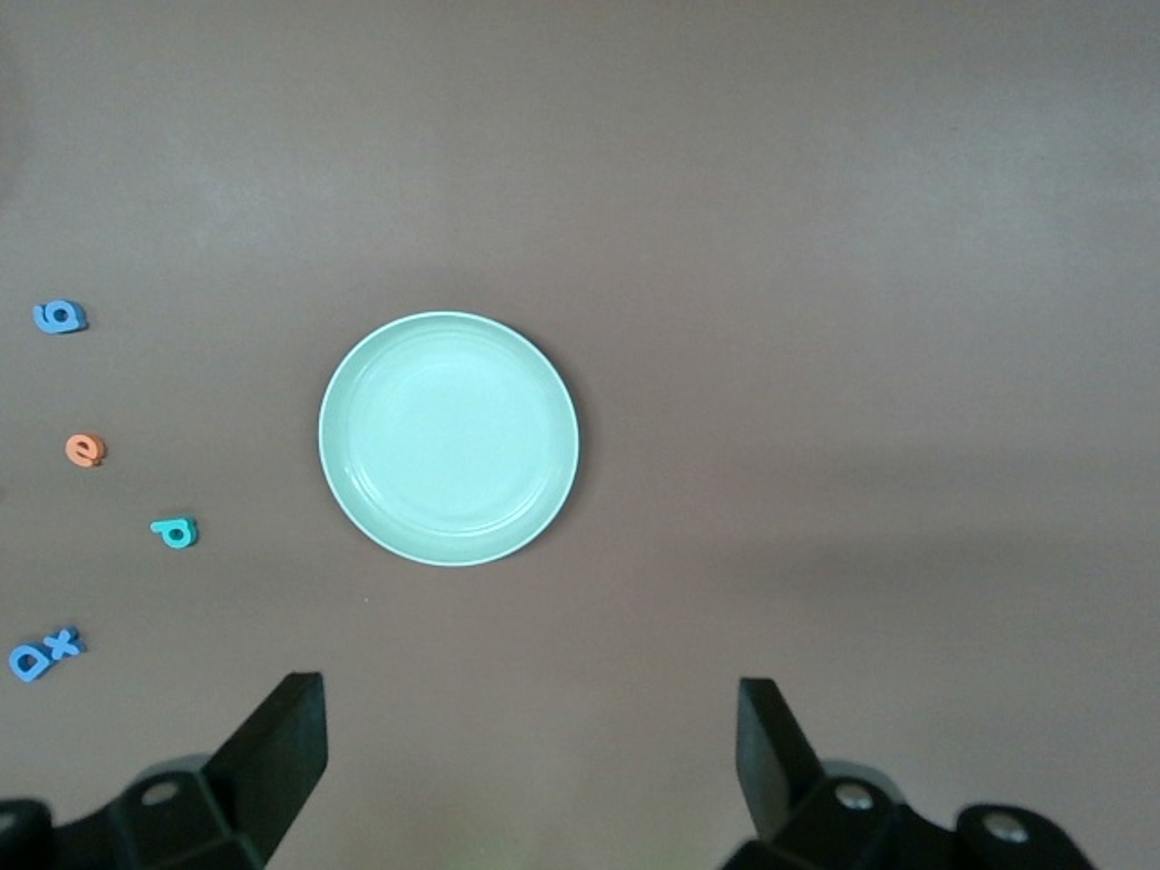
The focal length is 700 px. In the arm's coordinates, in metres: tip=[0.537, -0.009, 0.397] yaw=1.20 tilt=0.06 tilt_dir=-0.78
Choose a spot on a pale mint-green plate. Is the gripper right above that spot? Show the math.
Pale mint-green plate: pixel (448, 434)
Spot straight below the gripper: (576, 434)
Error right in the image ~ -0.101 m
Error up in the image ~ -0.002 m
Image right, in the arm's axes = (cos(yaw), sin(yaw)) = (cos(1.20), sin(1.20)) = (0.362, 0.932)
Image up, in the arm's axes = (-sin(yaw), cos(yaw)) = (-0.932, 0.362)
Move = error right * image right + error up * image up = -0.101 * (0.362, 0.932) + (-0.002) * (-0.932, 0.362) = (-0.035, -0.095) m
Target = tip + move = (0.537, -0.009) + (-0.035, -0.095) = (0.502, -0.104) m
Length of the move = sqrt((-0.035)**2 + (-0.095)**2) = 0.101 m
Lined up (within 0.02 m)? 0.101 >= 0.02, so no
